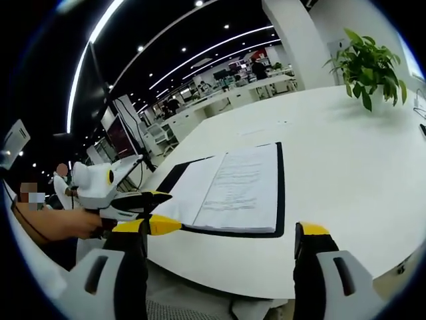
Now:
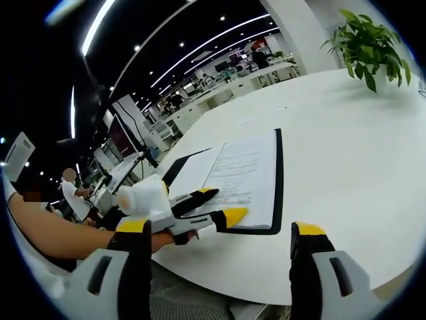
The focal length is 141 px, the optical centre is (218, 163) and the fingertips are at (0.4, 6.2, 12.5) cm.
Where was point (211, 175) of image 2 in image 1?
[215, 182]
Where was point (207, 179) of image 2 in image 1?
[211, 186]
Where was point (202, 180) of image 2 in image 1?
[206, 186]
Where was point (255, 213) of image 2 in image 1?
[259, 217]
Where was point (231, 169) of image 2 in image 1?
[234, 177]
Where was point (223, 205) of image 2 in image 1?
[228, 210]
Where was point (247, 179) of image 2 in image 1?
[250, 187]
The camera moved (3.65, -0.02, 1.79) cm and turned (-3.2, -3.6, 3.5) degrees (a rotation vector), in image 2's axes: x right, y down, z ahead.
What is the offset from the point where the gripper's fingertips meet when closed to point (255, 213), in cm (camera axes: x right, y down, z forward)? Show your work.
Match in image 1: (259, 217)
Lens distortion: too large to triangulate
Depth by eye ~ 22.3 cm
Right of the camera ~ 6.2 cm
Down from the camera ~ 8.4 cm
Offset = (right, down, depth) - fingertips = (6.2, 8.4, 22.3) - (0.4, 6.2, 12.5) = (5.8, 2.2, 9.8) cm
Between the fingers? no
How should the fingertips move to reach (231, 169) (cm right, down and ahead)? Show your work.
Match in image 1: (234, 177)
Lens distortion: small
With the camera's turn undone = (234, 177) rotated by (3.2, 3.6, -3.5) degrees = (244, 168)
Disparity in x = 244 - 231 = 13 px
Pixels from centre = 244 - 218 = 26 px
Depth = (focal length * move right - pixels from centre * move ahead) / disparity = (141 * 3.65 - 26 * 1.79) / 13 = (514.65 - 46.54) / 13 = 468.11 / 13 = 36.0 cm
Right of the camera = (x - centre x) * depth / focal length = (231 - 218) * 36.0 / 141 = 3.3 cm
Down from the camera = (y - centre y) * depth / focal length = (169 - 163) * 36.0 / 141 = 1.5 cm
Offset = (right, down, depth) - fingertips = (3.3, 1.5, 36.0) - (0.4, 6.2, 12.5) = (2.9, -4.7, 23.5) cm
Between the fingers? no
